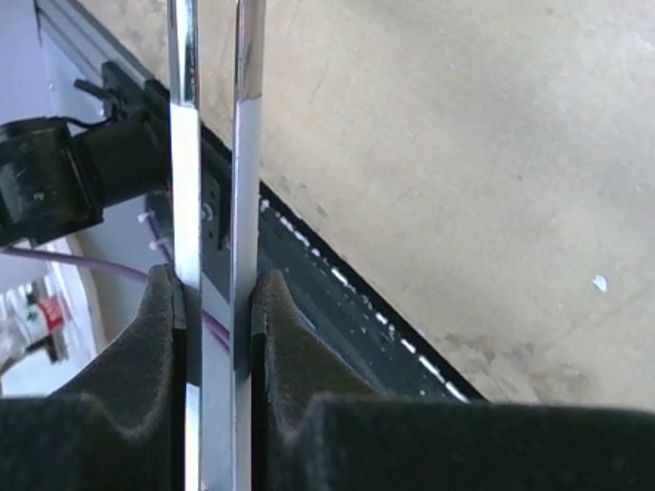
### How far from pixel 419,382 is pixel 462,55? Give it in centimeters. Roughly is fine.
18cm

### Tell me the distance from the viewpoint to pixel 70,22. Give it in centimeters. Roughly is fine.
58cm

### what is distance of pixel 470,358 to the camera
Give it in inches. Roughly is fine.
12in

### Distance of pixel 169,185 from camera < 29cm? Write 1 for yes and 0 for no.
0

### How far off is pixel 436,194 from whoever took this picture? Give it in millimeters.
289mm

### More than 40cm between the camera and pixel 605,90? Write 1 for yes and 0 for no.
0

